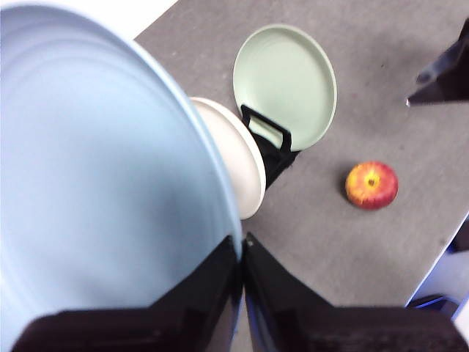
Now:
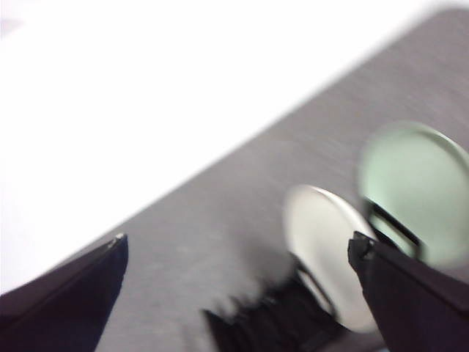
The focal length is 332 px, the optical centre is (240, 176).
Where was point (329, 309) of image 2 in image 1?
hidden
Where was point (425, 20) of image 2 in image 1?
out of view
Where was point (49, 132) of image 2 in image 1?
out of view
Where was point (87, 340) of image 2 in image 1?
on the gripper
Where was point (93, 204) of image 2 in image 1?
out of view
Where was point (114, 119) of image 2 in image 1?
out of view
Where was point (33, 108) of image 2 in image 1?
out of view
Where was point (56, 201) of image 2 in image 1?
out of view
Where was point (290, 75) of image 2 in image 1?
out of view
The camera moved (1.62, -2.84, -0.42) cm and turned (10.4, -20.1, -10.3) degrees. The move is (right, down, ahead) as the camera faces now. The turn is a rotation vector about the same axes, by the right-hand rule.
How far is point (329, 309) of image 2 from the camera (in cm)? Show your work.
Match in image 1: hidden, so can't triangulate
Depth ≈ 50.0 cm
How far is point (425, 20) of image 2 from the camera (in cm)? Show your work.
Match in image 1: out of view, so can't triangulate
Depth ≈ 88.5 cm
